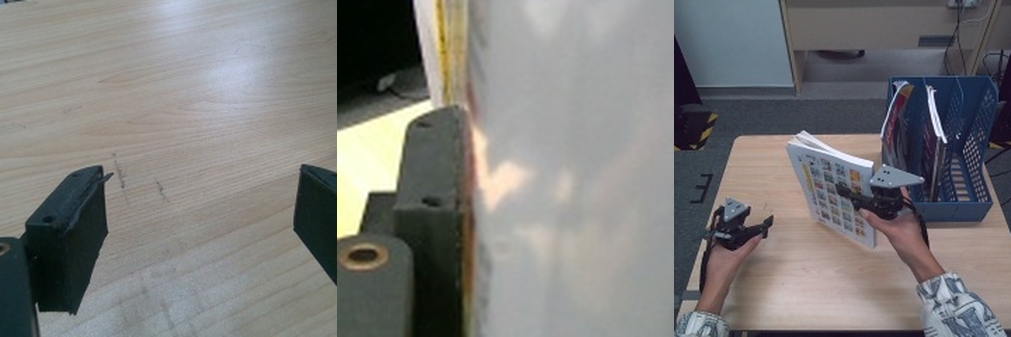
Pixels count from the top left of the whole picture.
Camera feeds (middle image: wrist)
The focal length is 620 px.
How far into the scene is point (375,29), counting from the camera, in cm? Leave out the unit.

157.3

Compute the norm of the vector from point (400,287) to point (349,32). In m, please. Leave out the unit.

1.546

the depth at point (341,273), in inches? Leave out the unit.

3.1

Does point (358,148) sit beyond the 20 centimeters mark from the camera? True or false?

true

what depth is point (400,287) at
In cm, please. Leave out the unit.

7.7

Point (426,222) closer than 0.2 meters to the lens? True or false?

true

